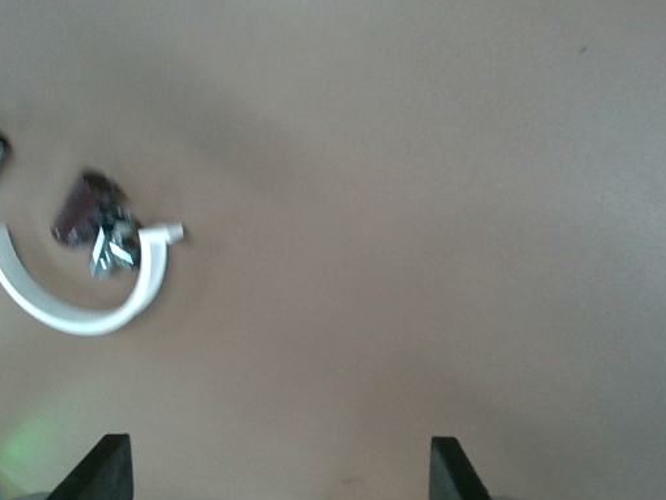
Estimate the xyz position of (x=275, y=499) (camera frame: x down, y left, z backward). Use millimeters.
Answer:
(239, 55, -473)

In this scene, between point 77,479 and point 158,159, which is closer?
point 77,479

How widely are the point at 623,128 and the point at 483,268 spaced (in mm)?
124

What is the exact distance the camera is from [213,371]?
0.441 meters

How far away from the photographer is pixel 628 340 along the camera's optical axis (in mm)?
369

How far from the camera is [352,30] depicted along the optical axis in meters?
0.340

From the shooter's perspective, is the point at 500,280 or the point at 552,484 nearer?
the point at 500,280

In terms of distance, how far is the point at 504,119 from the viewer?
340 mm

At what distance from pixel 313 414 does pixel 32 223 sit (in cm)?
29.6

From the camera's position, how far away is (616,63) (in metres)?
0.319

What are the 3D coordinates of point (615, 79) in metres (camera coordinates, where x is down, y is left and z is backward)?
(-0.105, -0.174, -0.321)

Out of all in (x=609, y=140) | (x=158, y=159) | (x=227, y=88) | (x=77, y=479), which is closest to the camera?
(x=77, y=479)

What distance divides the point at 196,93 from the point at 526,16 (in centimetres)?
22.5

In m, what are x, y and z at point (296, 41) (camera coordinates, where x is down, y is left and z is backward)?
(-0.141, 0.025, -0.348)

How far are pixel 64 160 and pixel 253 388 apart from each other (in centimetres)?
24.6

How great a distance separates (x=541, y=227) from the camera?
1.166 ft

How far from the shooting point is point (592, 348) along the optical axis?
375 millimetres

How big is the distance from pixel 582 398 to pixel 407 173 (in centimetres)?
21.9

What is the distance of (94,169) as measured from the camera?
1.320 ft

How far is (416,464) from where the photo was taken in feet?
1.419

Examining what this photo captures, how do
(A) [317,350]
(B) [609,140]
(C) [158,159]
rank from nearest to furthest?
(B) [609,140] → (C) [158,159] → (A) [317,350]

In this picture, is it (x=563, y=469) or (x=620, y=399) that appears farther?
(x=563, y=469)

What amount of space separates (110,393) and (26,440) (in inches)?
5.25
